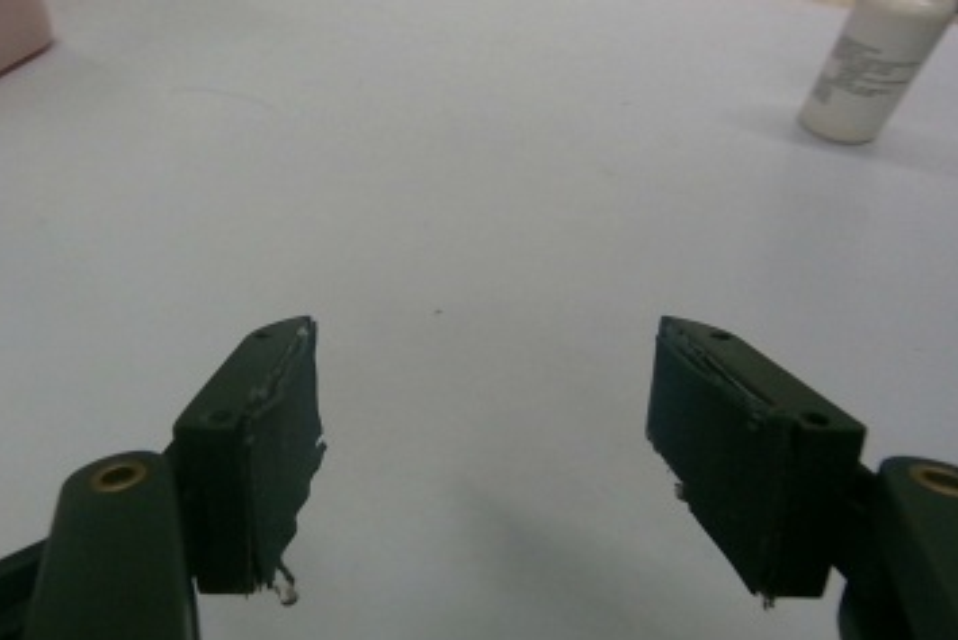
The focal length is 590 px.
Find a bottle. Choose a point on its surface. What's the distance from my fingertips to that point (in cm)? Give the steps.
Where the fingertips would meet: at (479, 357), depth ≈ 11.2 cm
Bottle: at (894, 28), depth ≈ 20.3 cm
Forward = object depth - fingertip depth = 20.3 - 11.2 = 9.1 cm
Right of the fingertips ≈ 15.2 cm
Down from the fingertips ≈ -10.9 cm
Straight-line distance = √(forward² + right² + down²) = √(9.1² + 15.2² + (-10.9)²) = 20.8 cm
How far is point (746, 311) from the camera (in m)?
0.18
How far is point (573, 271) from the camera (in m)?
0.19
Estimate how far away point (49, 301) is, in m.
0.18
